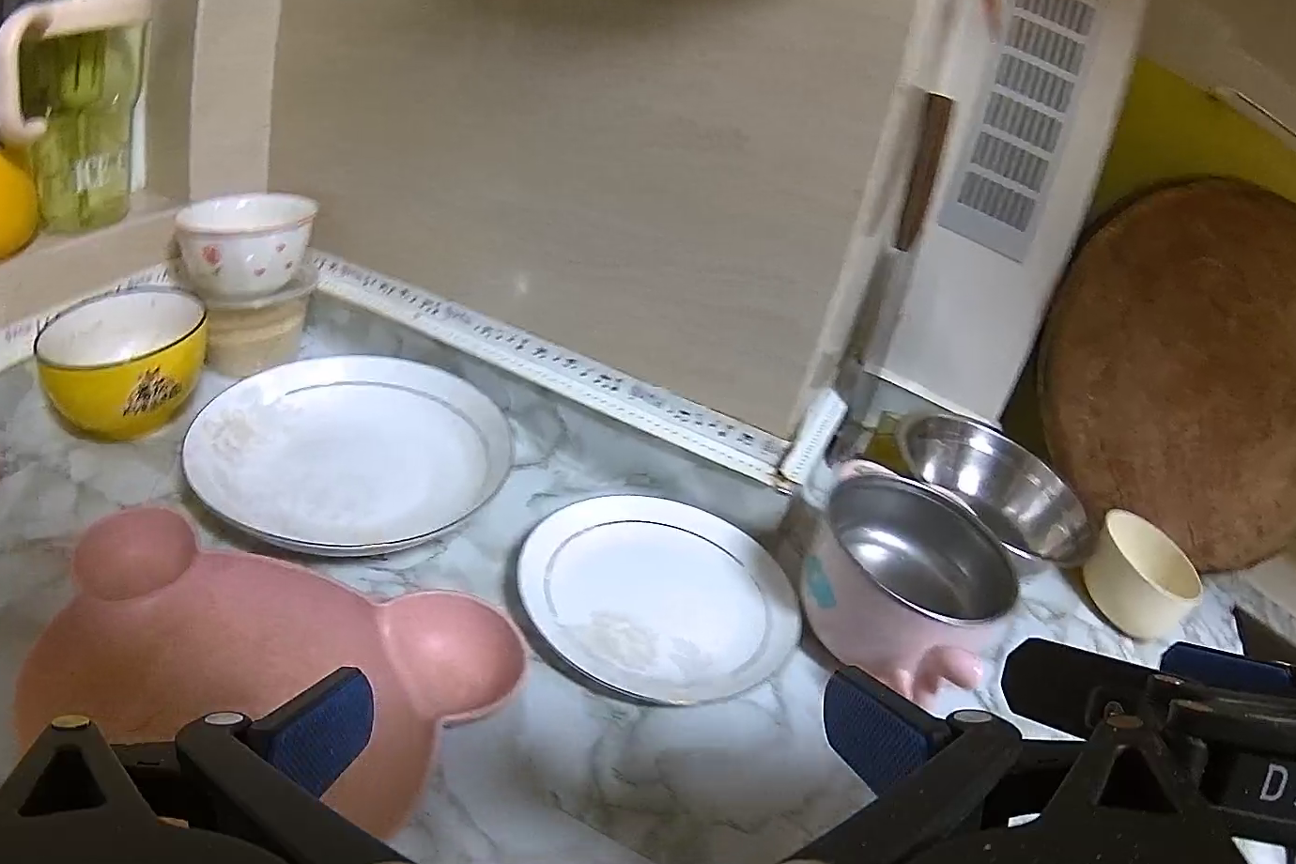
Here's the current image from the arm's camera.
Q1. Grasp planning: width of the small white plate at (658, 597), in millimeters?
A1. 157 millimeters

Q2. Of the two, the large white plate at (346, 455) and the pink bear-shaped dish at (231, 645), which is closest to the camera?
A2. the pink bear-shaped dish

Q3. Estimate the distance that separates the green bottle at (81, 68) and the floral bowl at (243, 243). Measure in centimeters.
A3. 21 centimeters

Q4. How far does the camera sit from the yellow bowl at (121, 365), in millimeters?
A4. 349 millimeters

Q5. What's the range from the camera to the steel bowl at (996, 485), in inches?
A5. 21 inches

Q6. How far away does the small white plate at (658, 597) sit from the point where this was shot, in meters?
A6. 0.39 meters

